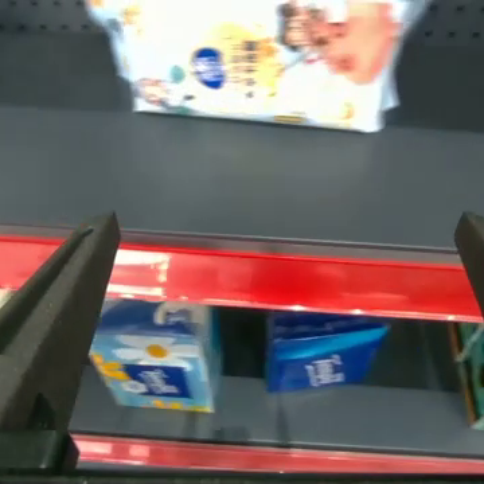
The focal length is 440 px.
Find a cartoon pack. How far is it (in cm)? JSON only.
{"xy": [253, 55], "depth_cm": 32.7}
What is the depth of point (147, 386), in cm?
57.5
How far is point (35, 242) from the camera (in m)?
0.285
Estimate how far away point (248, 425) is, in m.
0.619
